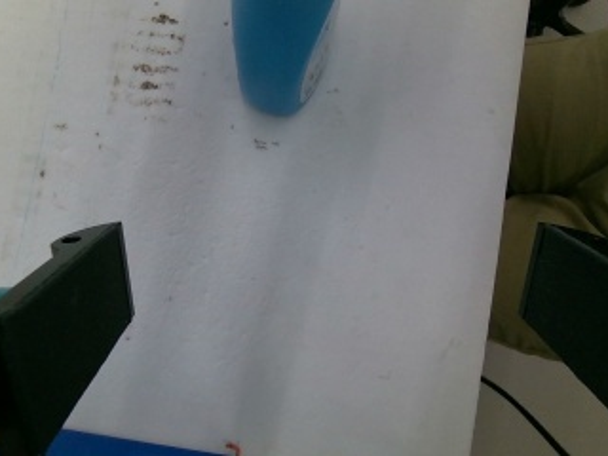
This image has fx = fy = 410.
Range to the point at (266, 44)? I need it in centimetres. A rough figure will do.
18
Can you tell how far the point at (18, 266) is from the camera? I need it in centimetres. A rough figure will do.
24
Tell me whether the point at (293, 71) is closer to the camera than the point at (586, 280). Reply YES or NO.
NO
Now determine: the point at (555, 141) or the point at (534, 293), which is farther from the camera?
point at (555, 141)
